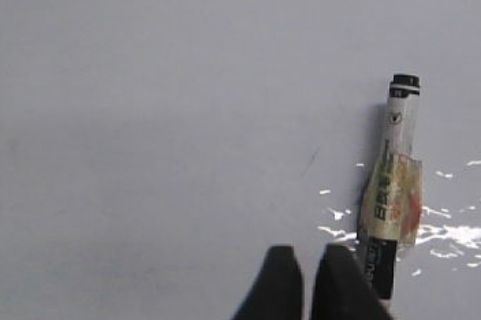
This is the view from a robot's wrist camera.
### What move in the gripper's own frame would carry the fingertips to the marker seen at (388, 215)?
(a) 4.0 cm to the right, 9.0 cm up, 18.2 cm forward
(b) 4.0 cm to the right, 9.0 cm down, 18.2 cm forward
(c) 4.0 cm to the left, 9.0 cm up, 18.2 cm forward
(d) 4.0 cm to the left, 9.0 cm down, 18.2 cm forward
(b)

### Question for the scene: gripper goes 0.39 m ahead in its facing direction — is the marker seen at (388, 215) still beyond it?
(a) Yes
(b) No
(b)

